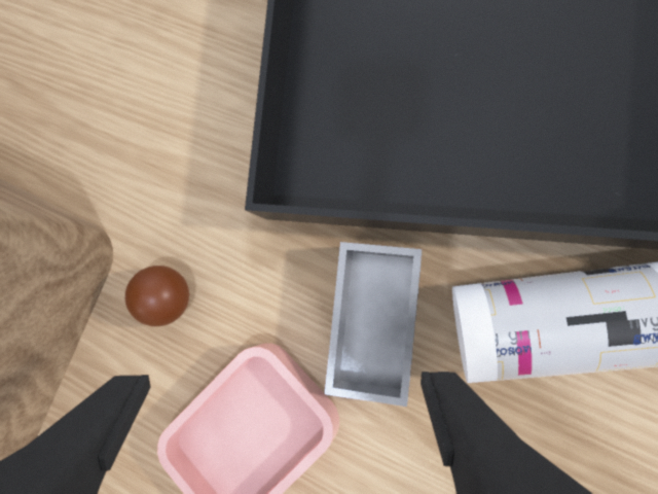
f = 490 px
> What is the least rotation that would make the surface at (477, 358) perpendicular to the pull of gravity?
25 deg.
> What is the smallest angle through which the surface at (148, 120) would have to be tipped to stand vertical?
90 deg.
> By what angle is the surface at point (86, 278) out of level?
90 deg.
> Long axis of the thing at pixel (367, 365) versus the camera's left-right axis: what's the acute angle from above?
84 deg.
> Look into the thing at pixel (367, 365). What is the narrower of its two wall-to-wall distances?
1.5 in.
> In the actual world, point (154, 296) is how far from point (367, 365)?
5.4 in.
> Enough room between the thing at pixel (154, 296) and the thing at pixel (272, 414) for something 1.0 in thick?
Yep.
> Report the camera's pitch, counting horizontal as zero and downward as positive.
78 deg.
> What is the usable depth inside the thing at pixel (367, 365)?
1.0 in.
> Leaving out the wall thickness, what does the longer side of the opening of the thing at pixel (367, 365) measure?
3.2 in.
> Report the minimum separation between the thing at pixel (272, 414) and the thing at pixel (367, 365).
0.3 in.
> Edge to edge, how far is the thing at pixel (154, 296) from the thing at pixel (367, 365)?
3.9 in.
